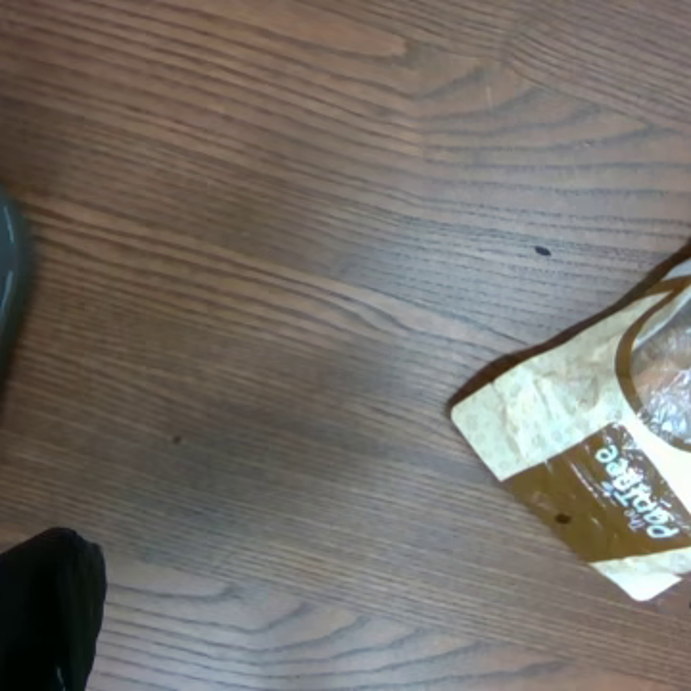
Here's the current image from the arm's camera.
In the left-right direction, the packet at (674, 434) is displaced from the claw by 13 centimetres to the right.
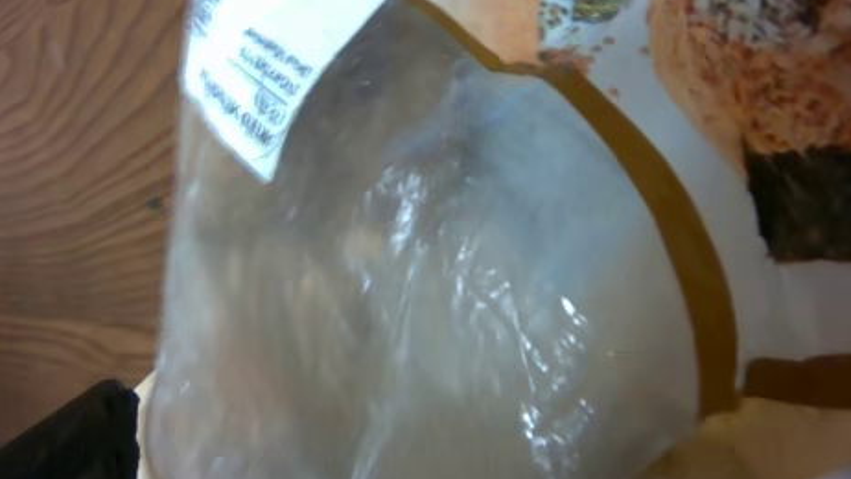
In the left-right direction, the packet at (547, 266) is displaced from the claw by 4 centimetres to the right.
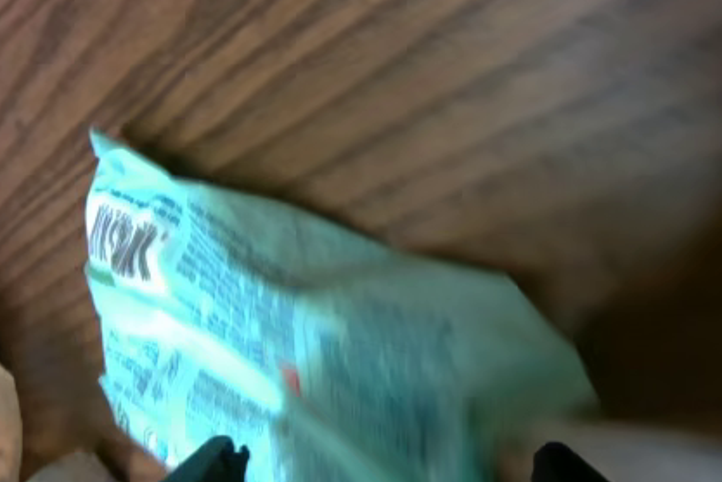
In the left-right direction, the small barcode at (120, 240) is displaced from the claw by 7 centimetres to the left.
